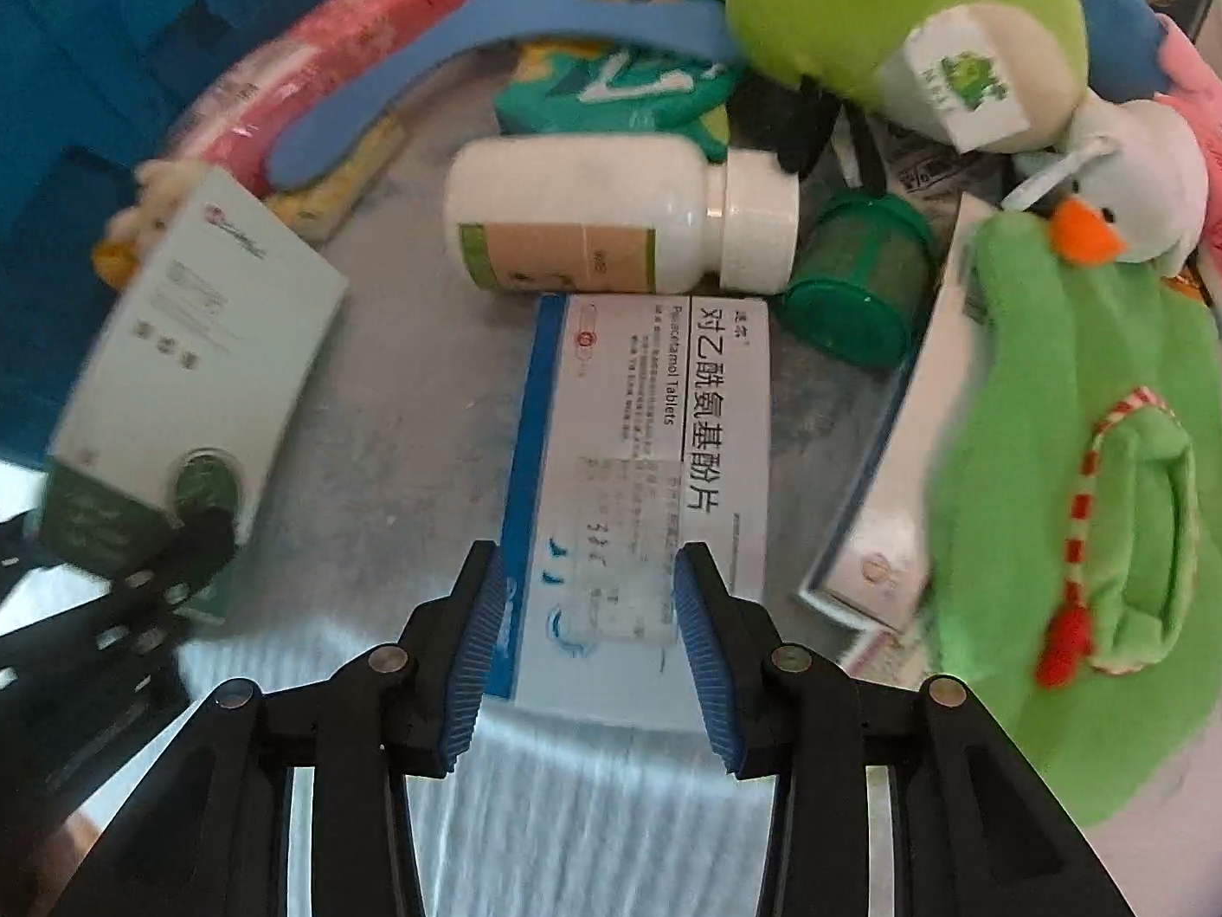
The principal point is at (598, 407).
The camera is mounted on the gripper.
Write the position of the green plush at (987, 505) relative to the camera as x, y, z, in inches, using the axes x right, y down, z forward.
(3.5, 0.8, 3.8)
